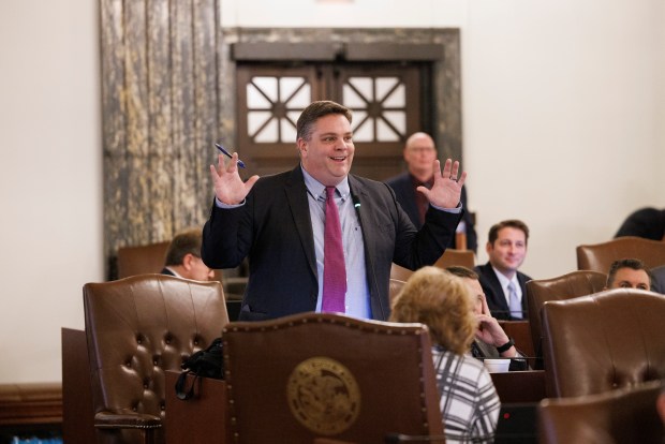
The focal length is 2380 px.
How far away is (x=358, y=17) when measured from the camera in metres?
17.1

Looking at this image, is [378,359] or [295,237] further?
[295,237]

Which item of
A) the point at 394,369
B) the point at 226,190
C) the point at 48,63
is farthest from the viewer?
the point at 48,63

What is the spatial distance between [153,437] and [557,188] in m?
9.87

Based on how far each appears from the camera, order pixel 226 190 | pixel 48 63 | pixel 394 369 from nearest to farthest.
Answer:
pixel 394 369 < pixel 226 190 < pixel 48 63

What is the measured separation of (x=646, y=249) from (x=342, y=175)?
5.92m

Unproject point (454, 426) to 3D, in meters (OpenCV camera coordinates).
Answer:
(0.31, 0.51, 5.98)

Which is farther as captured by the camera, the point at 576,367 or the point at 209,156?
the point at 209,156

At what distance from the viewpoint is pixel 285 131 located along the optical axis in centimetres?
1709

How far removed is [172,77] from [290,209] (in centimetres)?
852

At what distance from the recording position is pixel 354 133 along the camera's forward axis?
17.2 meters

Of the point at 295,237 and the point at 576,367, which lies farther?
the point at 295,237

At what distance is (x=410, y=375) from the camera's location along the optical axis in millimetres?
5742

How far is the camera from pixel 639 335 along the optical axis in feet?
22.8

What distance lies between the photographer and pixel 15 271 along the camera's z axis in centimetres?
1612

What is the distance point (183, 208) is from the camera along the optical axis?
1653cm

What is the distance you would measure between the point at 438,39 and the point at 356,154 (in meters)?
1.03

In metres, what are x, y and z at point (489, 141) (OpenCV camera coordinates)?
(1.16, -0.60, 17.58)

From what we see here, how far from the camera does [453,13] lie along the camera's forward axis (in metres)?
17.3

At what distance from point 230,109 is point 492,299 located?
481cm

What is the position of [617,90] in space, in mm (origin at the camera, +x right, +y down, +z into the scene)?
(2141, -988, 17891)

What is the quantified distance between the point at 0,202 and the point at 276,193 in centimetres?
825

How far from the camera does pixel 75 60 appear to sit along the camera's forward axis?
643 inches
